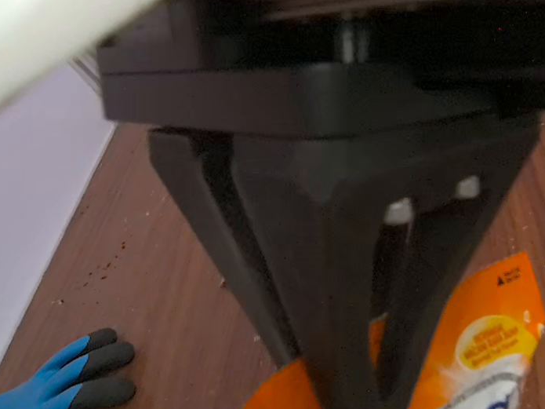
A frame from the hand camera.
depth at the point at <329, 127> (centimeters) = 7.3
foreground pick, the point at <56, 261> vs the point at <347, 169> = point at <347, 169>
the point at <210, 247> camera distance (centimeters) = 11.7
